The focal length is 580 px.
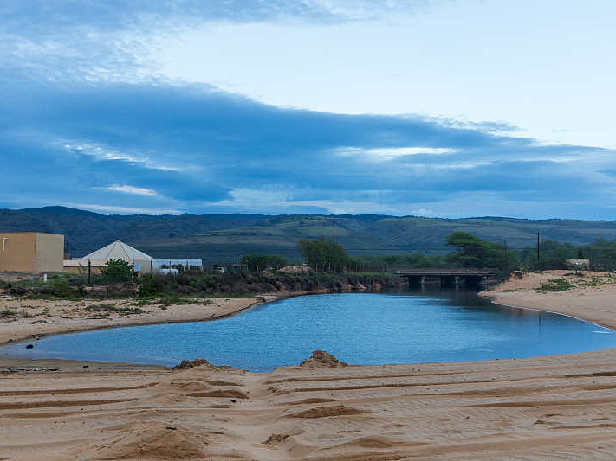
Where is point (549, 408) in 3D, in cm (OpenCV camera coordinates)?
(330, 244, 792)

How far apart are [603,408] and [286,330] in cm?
1606

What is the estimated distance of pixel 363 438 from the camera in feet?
19.8

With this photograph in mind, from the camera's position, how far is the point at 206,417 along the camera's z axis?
289 inches

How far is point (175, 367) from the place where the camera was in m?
12.2

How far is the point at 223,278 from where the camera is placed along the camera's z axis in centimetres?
4774

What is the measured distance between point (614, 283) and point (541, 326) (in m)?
20.8

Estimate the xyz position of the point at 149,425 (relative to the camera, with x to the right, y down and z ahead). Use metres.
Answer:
(-1.65, 2.03, 6.00)

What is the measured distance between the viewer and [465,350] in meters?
17.4

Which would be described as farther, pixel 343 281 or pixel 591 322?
pixel 343 281

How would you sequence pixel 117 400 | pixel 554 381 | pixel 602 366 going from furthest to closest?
pixel 602 366
pixel 554 381
pixel 117 400

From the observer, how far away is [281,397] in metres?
8.86

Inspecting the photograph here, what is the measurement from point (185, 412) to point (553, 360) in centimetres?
923

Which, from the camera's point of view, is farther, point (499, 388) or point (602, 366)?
point (602, 366)

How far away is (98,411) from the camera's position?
755cm

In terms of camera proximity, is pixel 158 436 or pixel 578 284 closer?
pixel 158 436

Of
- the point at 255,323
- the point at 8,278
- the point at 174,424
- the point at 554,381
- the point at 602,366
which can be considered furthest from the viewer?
the point at 8,278

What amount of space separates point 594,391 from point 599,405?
99 cm

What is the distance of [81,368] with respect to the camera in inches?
483

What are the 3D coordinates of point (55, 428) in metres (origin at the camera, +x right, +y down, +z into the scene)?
(-2.92, 2.29, 6.62)

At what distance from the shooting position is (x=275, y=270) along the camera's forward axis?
72.2m

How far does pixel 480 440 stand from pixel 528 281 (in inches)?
2136

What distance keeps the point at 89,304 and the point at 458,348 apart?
1806 centimetres
